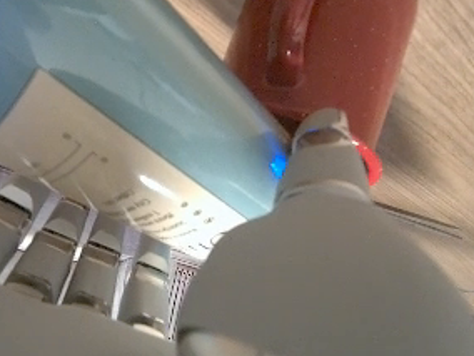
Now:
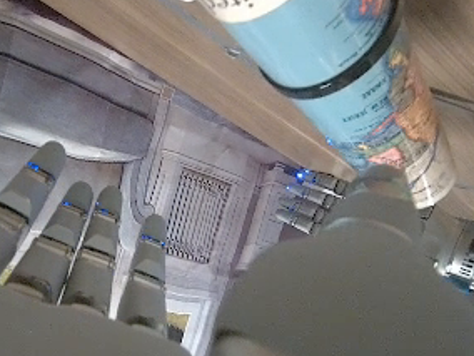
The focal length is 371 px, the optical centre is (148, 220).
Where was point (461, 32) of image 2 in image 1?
[436, 178]
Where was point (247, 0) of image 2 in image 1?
moved
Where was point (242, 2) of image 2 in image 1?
moved
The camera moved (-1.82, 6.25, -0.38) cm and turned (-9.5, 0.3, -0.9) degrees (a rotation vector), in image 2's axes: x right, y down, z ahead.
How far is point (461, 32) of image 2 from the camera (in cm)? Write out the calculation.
Same point in image 1: (436, 178)
Lens distortion: small, but non-square pixels can throw off triangulation
Depth by eye ≈ 29.8 cm
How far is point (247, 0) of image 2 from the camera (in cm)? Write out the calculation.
Same point in image 1: it moved, so can't triangulate
Depth by eye ≈ 13.3 cm
